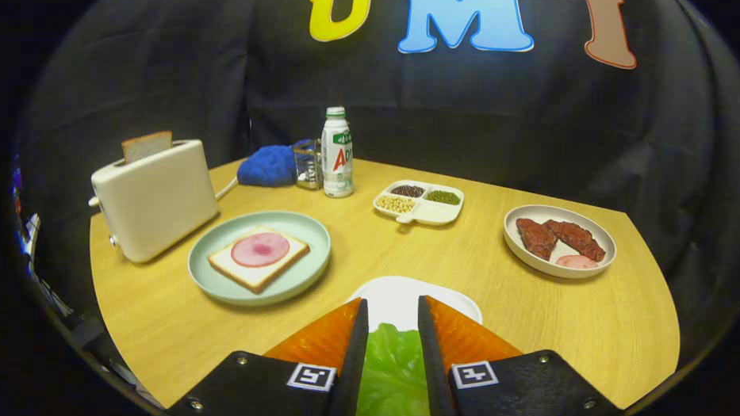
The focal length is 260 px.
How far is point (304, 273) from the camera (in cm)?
29.6
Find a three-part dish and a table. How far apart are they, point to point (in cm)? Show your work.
Three-part dish: pixel (420, 204), depth ≈ 48.1 cm
Table: pixel (198, 330), depth ≈ 18.4 cm
Gap in the image plane ≈ 30.5 cm
Depth gap = 48.1 - 18.4 = 29.7 cm
Straight-line distance = √(gap in the image plane² + depth gap²) = √(30.5² + 29.7²) = 42.6 cm
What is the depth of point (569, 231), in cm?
38.5
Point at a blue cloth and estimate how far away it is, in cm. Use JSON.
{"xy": [267, 166], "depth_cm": 55.7}
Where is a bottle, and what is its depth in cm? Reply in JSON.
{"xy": [337, 153], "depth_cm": 49.3}
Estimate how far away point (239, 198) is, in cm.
50.1
